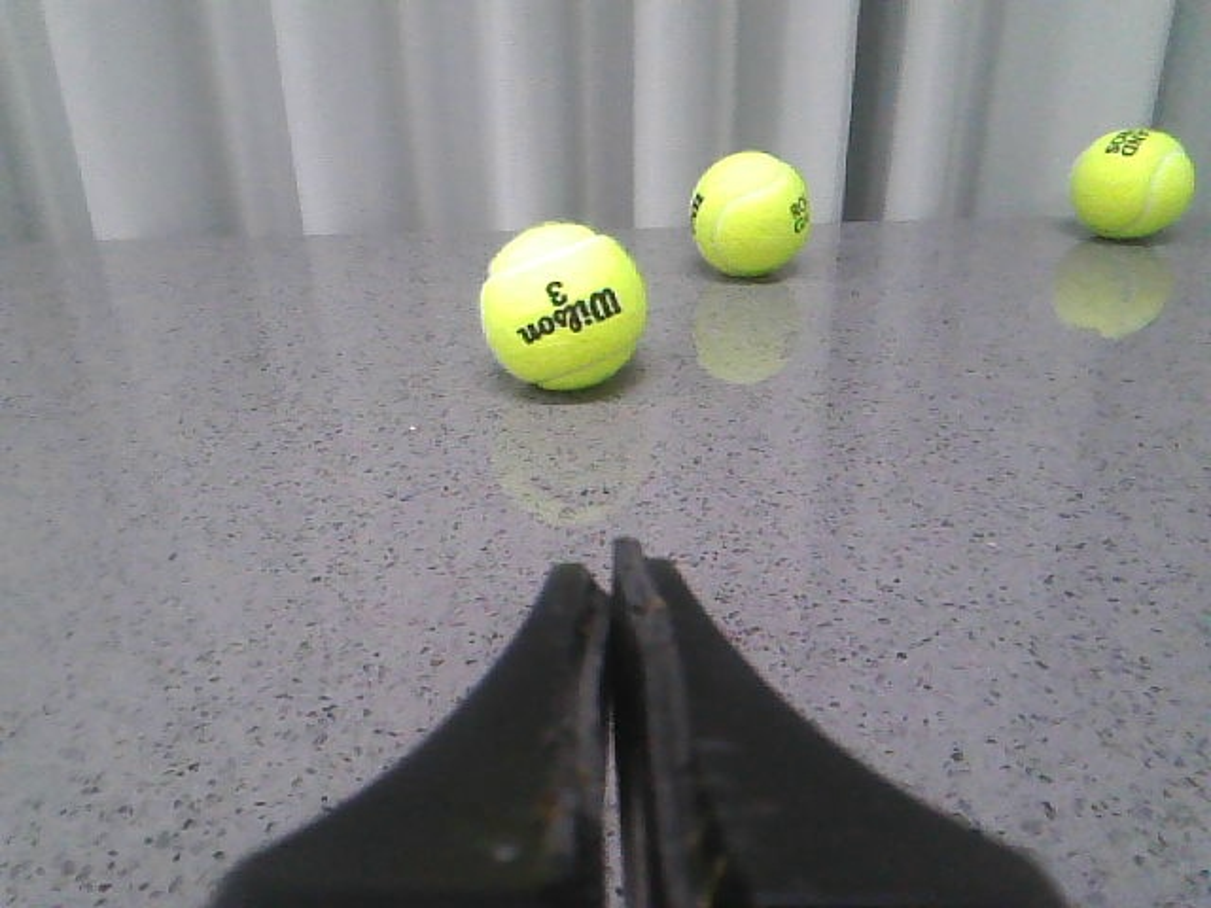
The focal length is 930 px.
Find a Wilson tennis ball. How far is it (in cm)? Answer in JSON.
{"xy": [562, 307], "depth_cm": 36.0}
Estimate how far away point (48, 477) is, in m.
0.339
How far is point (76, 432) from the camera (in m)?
0.375
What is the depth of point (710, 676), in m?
0.089
